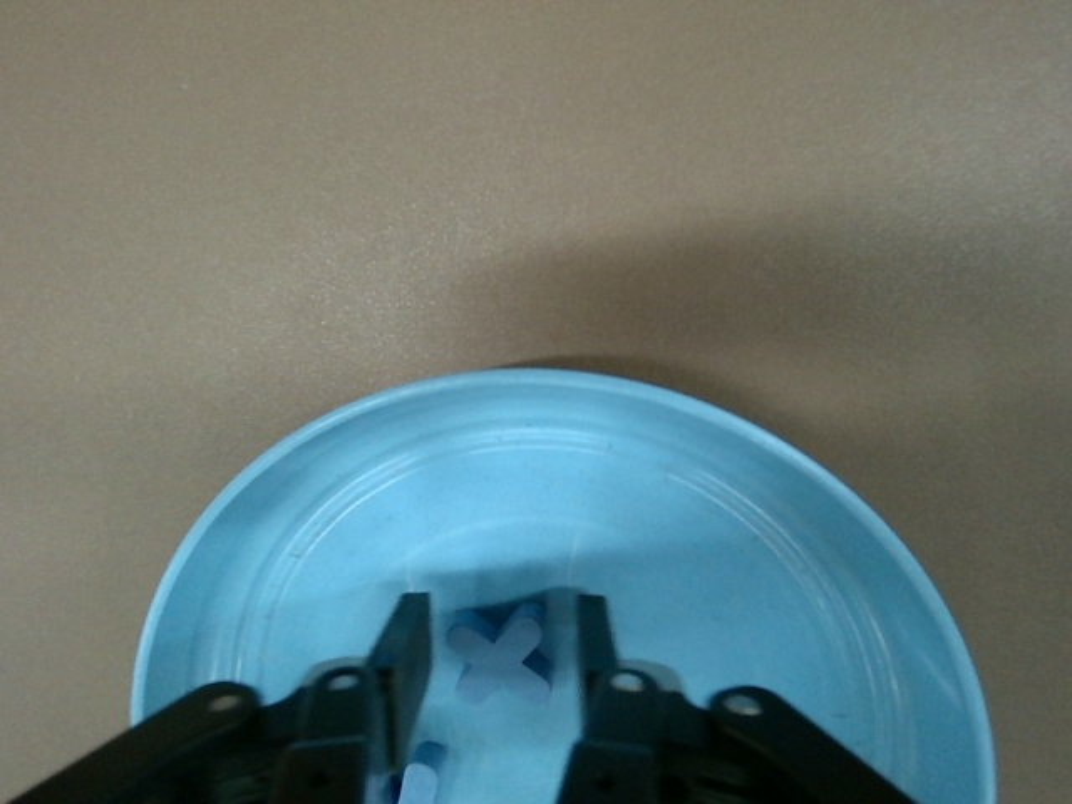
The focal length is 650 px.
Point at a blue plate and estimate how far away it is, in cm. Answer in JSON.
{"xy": [489, 486], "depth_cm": 16.1}
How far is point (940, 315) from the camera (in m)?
0.148
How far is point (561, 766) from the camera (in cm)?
17.3
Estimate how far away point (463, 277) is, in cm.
15.8
